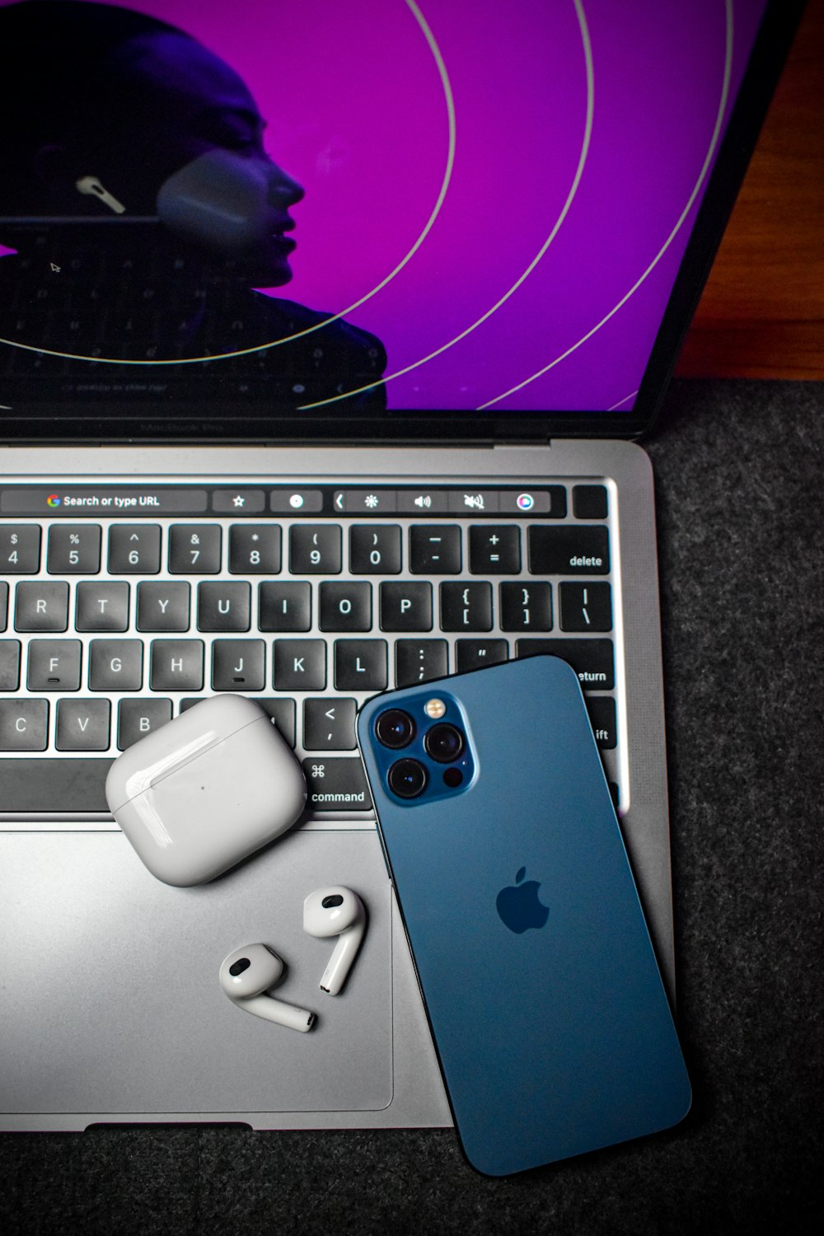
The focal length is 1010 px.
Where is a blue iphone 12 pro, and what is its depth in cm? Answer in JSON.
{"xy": [522, 915], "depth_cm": 29.9}
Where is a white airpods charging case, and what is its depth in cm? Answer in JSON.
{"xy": [205, 788], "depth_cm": 29.9}
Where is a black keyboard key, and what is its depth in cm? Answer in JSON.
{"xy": [578, 657], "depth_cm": 31.5}
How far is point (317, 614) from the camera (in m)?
0.314
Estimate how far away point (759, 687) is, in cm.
33.5
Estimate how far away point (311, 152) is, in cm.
24.0
